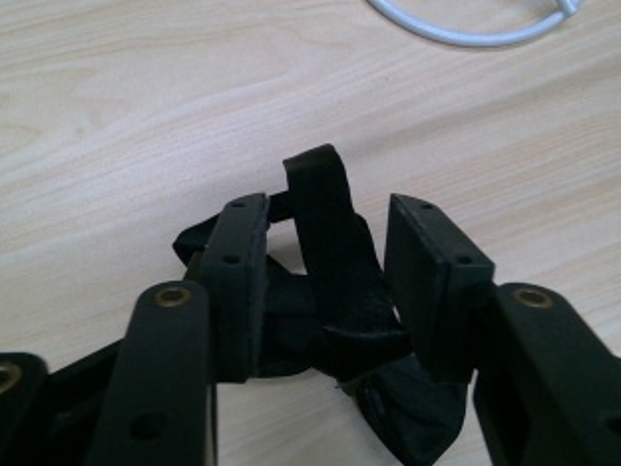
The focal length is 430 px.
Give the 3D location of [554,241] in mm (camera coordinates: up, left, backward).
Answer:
(-4, -108, -194)

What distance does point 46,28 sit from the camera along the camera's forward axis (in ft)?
0.65

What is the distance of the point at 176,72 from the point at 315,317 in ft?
0.43

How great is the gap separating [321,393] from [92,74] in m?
0.17

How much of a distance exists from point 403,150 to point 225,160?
0.262 ft

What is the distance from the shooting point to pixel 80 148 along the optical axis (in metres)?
0.19

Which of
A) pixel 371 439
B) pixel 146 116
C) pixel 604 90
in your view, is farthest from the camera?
pixel 604 90

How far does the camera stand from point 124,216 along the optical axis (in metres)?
0.18

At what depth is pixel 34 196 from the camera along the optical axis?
0.18 meters

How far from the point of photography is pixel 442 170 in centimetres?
19.7

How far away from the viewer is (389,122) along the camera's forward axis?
200 millimetres

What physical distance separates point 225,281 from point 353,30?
171 mm

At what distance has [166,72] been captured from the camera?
197mm

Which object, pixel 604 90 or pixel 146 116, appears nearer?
pixel 146 116

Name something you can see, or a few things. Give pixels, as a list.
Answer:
- black fabric strap (329, 281)

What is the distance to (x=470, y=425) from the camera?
17.4cm

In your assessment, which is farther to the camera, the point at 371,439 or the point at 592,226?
the point at 592,226

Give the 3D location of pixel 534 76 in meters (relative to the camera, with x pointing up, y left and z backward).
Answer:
(0.076, -0.108, -0.211)
